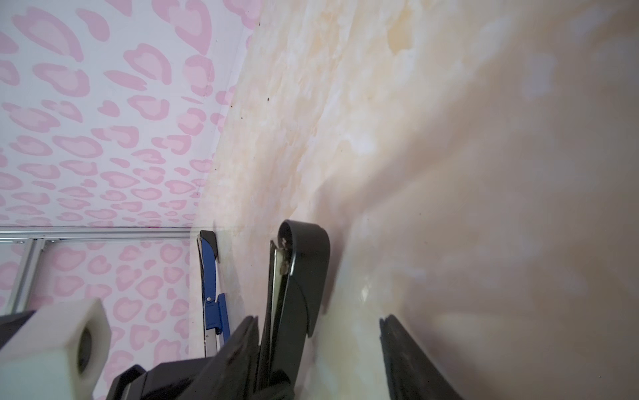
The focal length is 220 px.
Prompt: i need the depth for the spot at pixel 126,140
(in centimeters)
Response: It's roughly 47.5 centimeters from the lens.

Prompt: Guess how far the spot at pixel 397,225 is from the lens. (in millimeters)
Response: It's 106 millimeters away.

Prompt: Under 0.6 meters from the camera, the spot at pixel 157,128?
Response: Yep.

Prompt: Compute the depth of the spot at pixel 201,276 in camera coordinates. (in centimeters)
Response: I'd say 39.0 centimeters.

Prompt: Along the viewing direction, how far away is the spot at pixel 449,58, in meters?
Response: I'd estimate 0.091 meters.

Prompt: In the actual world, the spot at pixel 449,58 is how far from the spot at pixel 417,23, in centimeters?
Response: They're about 2.7 centimeters apart.

